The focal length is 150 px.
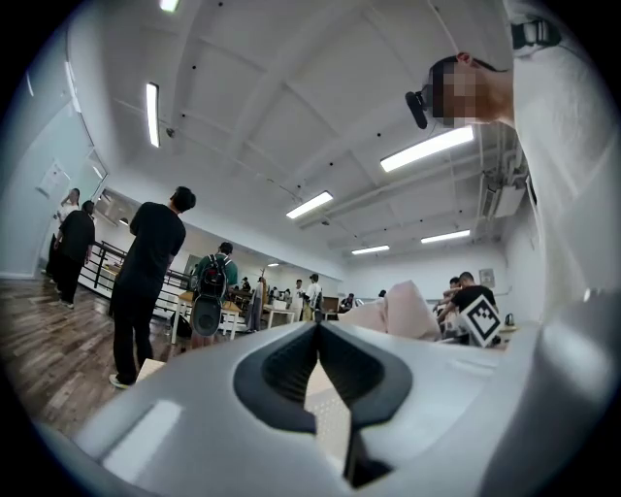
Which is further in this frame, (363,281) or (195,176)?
(363,281)

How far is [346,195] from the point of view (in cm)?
327.4

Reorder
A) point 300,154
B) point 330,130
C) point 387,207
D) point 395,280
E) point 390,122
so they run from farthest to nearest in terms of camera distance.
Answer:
point 395,280, point 387,207, point 300,154, point 330,130, point 390,122

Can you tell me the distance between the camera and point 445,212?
108.32 inches

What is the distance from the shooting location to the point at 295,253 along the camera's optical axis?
175.51 inches

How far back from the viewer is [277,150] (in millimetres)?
2518

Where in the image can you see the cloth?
(398, 311)

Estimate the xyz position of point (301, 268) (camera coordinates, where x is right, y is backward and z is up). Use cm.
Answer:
(-36.6, -461.6, -64.7)

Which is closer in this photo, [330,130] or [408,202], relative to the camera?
[330,130]

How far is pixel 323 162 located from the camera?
2.60 meters

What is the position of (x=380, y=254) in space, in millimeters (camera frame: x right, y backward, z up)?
(2482, -5050, -243)

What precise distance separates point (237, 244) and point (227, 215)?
76.1 centimetres

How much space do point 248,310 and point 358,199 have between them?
3480mm

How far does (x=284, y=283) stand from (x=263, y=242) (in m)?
2.20

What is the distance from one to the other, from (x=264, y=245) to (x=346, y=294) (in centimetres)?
348.2

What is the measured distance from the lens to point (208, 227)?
2906 millimetres

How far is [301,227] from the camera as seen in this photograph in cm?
457.7

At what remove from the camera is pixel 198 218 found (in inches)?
109.07
